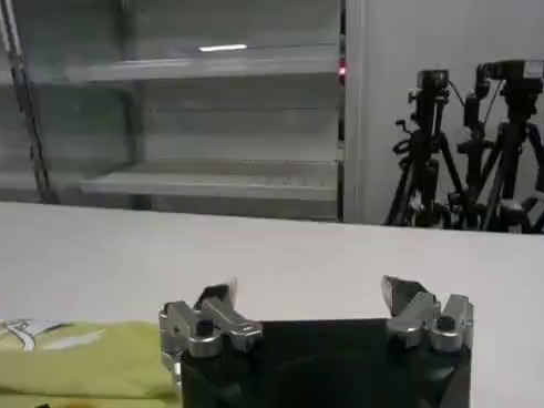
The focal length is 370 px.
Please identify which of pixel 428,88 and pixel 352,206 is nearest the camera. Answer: That's pixel 428,88.
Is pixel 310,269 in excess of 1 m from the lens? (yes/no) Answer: No
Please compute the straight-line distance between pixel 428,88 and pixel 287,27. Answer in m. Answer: Around 0.631 m, point to point.
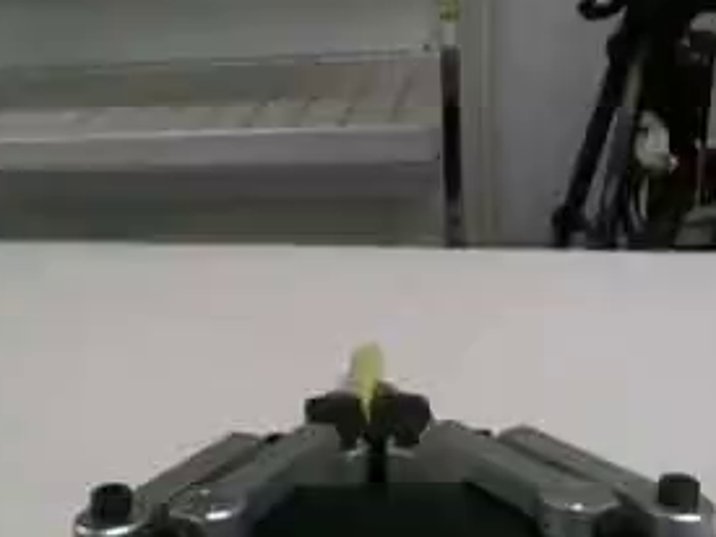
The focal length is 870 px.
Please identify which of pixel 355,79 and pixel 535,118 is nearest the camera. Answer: That's pixel 355,79.
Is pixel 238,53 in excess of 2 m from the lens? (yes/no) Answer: No
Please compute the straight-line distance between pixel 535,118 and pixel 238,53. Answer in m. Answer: Around 0.490 m, point to point.
